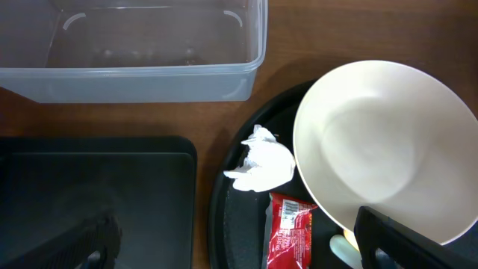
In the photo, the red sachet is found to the right of the gripper.
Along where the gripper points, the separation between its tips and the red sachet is 11.5cm.
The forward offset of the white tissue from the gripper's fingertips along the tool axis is 14.5cm.
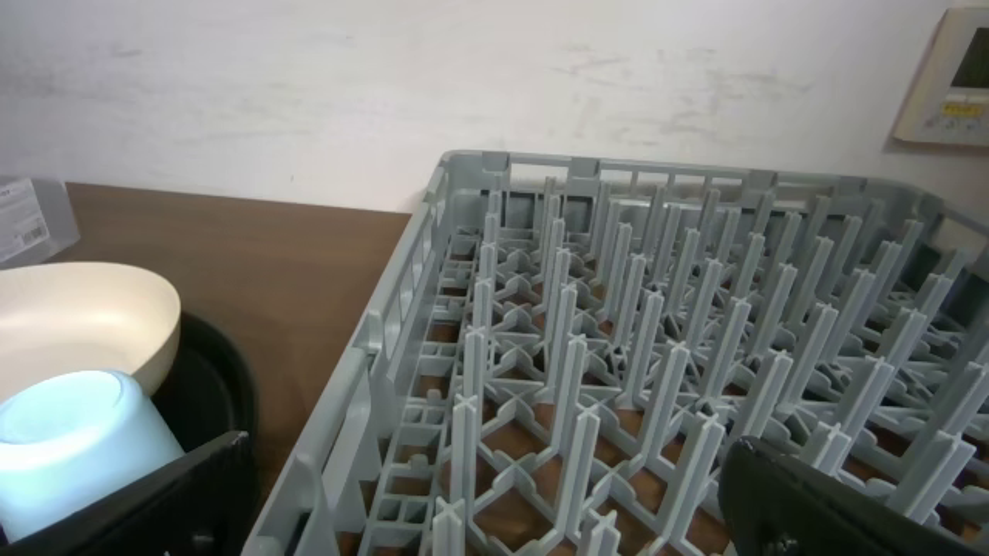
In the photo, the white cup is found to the left of the gripper.
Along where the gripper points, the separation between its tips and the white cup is 8.3cm.
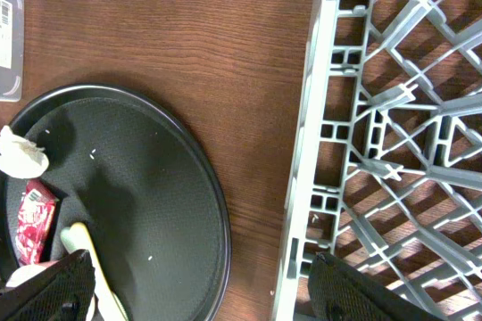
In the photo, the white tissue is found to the left of the gripper.
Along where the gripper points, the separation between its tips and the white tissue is 25.3cm.
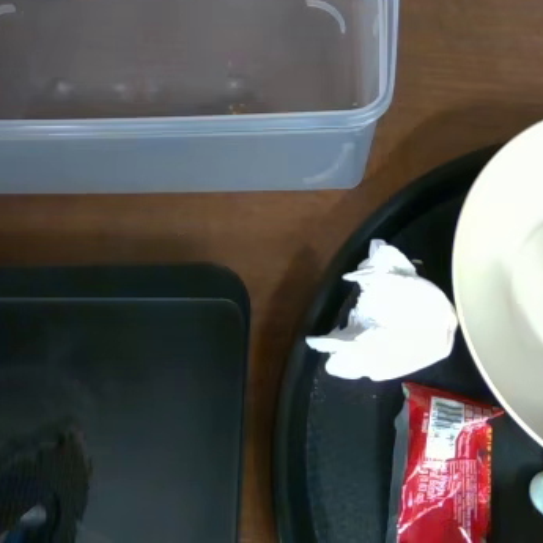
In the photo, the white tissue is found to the right of the gripper.
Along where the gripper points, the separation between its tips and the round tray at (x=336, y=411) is 14.5cm.
